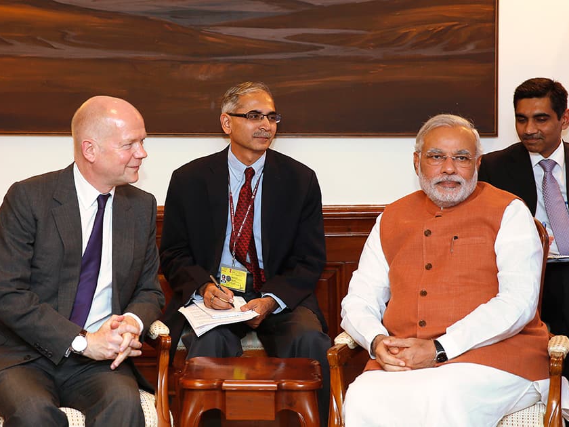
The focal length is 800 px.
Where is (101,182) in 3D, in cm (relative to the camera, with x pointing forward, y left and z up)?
(320, 74, 12)

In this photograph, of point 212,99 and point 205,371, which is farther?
point 212,99

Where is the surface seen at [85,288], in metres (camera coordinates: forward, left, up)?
(3.14, 0.79, -0.30)

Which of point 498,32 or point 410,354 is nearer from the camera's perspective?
point 410,354

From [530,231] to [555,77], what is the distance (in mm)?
1838

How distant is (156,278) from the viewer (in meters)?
3.43

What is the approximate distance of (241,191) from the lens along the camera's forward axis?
413 centimetres

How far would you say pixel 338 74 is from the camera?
453 centimetres

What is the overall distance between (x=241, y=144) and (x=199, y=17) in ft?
2.72

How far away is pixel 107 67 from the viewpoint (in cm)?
440

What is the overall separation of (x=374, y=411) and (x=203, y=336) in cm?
99

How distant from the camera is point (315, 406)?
3.07 m

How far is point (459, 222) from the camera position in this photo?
3310 millimetres

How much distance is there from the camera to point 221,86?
446 cm

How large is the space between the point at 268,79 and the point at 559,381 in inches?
92.8

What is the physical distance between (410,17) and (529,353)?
7.28ft

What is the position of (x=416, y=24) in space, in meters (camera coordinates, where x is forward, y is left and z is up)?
(4.56, -0.75, 1.08)

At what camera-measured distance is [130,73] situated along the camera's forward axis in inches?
174

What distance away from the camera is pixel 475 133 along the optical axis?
11.2ft

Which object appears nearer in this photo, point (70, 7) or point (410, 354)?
point (410, 354)

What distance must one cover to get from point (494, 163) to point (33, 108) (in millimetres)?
2547
